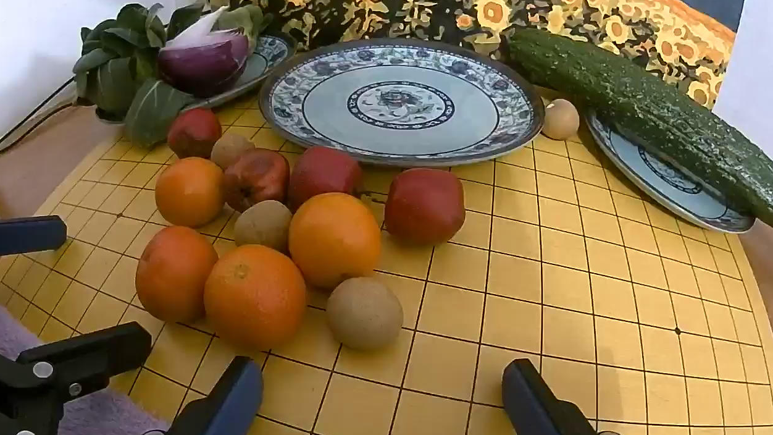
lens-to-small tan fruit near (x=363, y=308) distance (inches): 4.6
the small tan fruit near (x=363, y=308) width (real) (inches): 0.9
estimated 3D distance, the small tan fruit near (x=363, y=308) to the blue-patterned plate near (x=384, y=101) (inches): 6.4
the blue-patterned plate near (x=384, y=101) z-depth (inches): 9.0
